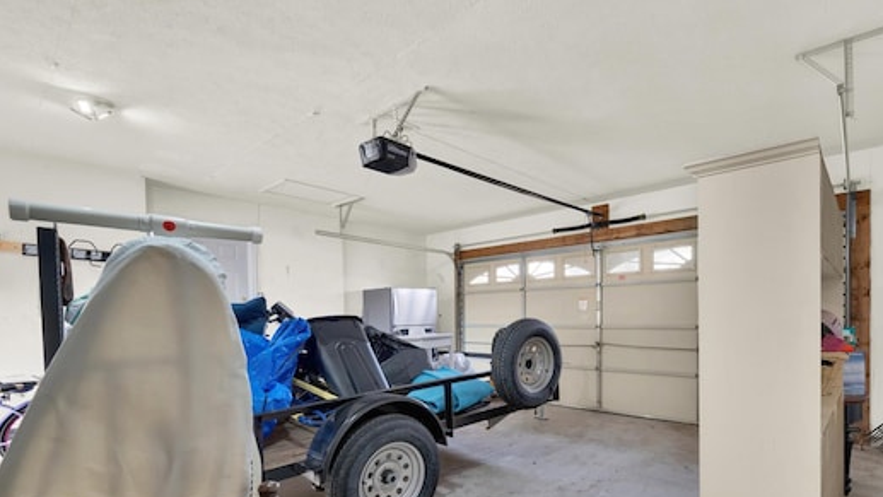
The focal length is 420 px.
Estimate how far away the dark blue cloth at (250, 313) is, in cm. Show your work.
Edges: (260, 295), (260, 335)
Physical size ≈ 25.3 cm
Size in the image = 335 - 295 = 40 px
Depth = focal length · physical size / size in the image = 420 · 25.3 / 40 = 265.6 cm
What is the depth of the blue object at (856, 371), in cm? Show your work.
Edges: (854, 351), (854, 396)
Physical size ≈ 36.5 cm
Size in the image = 396 - 351 = 45 px
Depth = focal length · physical size / size in the image = 420 · 36.5 / 45 = 340.7 cm
